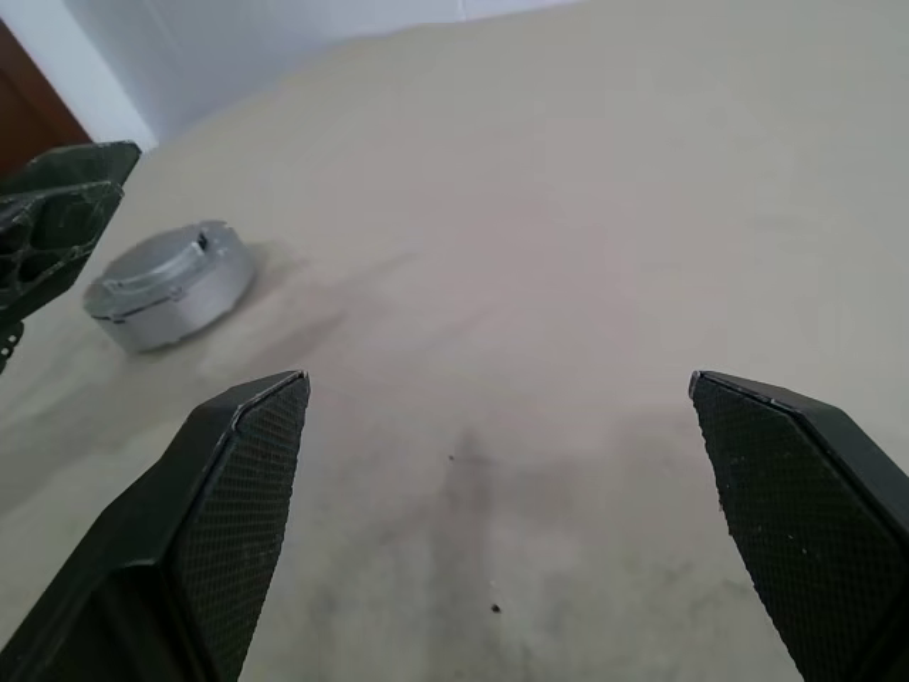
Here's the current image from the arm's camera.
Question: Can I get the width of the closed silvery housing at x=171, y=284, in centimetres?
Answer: 7.8cm

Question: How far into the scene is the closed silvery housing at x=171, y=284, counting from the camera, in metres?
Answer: 0.263m

